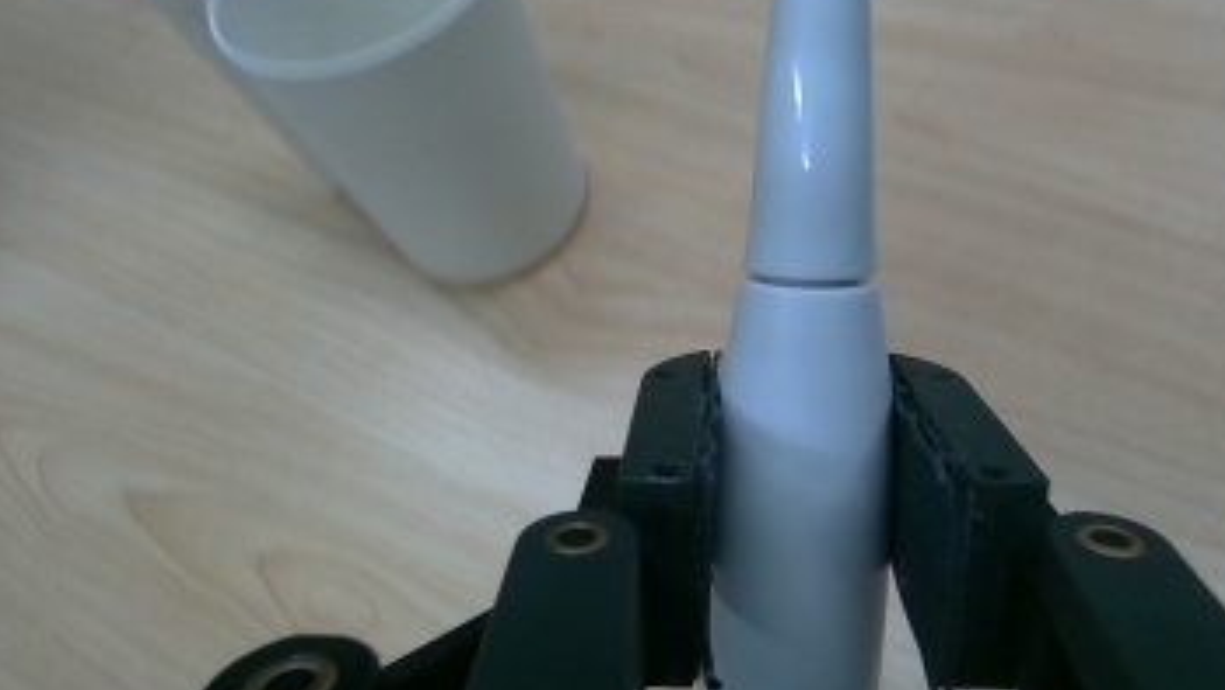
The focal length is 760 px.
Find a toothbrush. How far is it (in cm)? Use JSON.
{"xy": [806, 376], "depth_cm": 8.6}
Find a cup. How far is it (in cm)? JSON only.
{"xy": [407, 127], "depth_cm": 19.3}
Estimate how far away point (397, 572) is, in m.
0.218
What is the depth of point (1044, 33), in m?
0.285
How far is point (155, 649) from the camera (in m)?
0.217
